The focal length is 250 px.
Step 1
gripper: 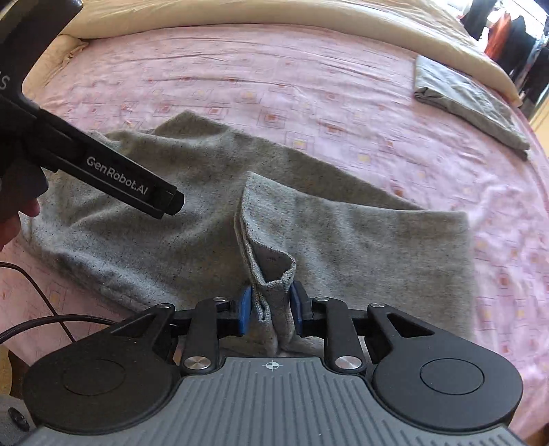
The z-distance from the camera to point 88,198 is 23 centimeters.
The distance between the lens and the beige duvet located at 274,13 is 51 centimeters.
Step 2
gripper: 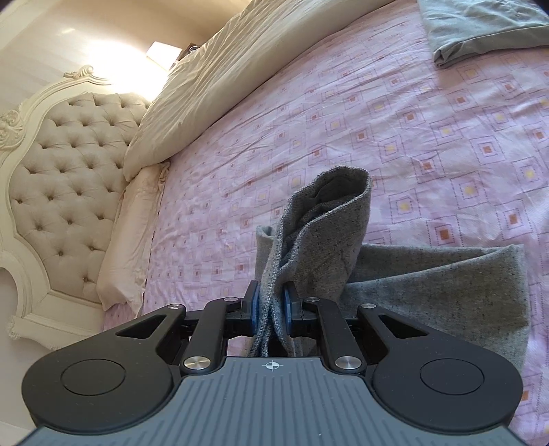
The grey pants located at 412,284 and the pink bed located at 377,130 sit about 23 centimeters from each other.
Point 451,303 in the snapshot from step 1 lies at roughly 18 centimeters from the camera.
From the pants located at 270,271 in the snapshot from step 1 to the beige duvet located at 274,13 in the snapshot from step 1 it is 71 centimeters.
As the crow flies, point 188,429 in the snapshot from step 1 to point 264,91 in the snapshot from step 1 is 40 centimeters.
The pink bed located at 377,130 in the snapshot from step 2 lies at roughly 33 centimeters from the camera.
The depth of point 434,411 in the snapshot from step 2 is 3 centimeters.
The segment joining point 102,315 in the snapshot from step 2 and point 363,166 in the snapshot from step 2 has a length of 129 centimeters.
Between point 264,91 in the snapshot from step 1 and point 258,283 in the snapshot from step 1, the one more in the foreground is point 258,283 in the snapshot from step 1.
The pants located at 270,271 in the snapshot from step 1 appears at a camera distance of 15 centimeters.
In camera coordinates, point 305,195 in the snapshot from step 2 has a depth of 14 centimeters.
